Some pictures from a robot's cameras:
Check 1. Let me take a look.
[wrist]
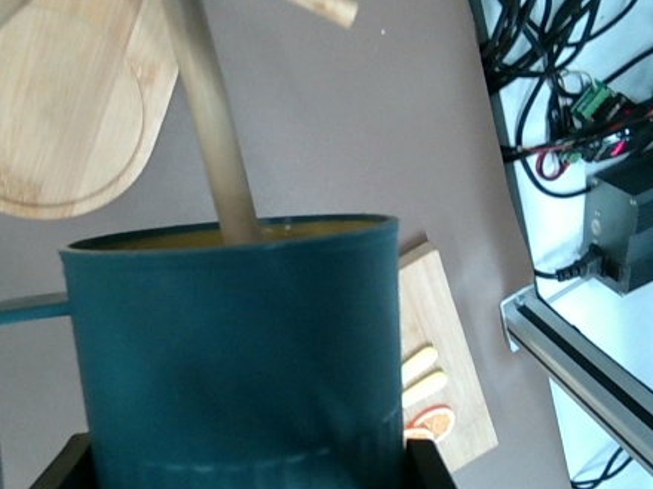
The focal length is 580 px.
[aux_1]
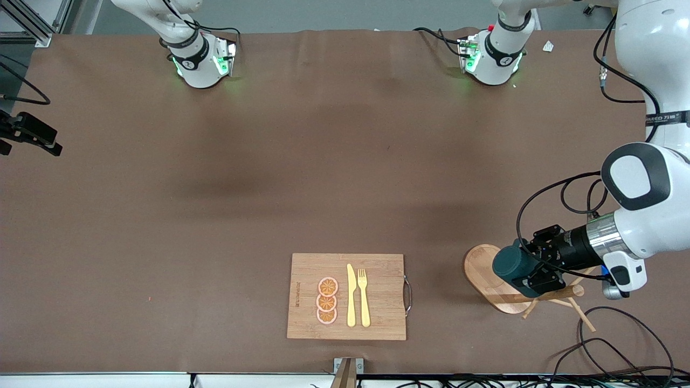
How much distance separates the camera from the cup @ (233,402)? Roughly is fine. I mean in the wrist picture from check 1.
~11 cm.
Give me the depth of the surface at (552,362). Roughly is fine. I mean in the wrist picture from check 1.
~55 cm.
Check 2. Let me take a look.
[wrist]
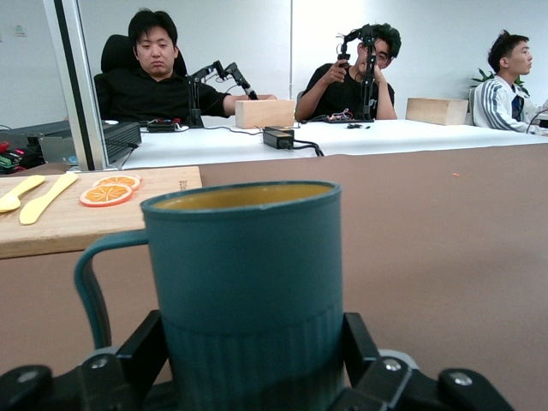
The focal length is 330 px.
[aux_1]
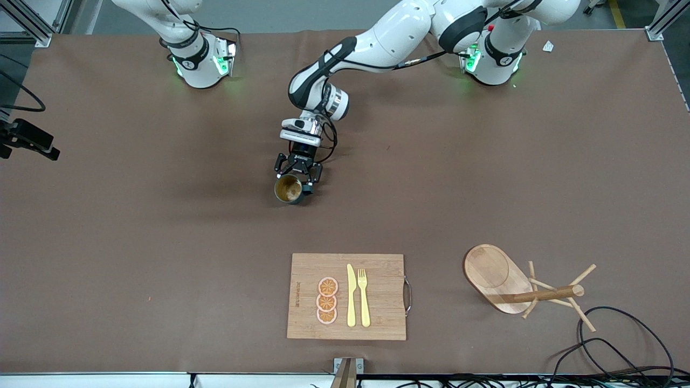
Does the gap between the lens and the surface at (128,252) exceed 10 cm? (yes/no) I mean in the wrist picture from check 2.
Yes.
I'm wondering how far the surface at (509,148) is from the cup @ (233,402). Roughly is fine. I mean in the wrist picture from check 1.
~45 cm.
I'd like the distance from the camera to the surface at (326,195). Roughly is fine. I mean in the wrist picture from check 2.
~11 cm.
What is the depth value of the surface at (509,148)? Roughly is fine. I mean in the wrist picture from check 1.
~51 cm.
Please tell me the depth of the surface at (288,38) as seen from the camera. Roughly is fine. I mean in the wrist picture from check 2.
~274 cm.
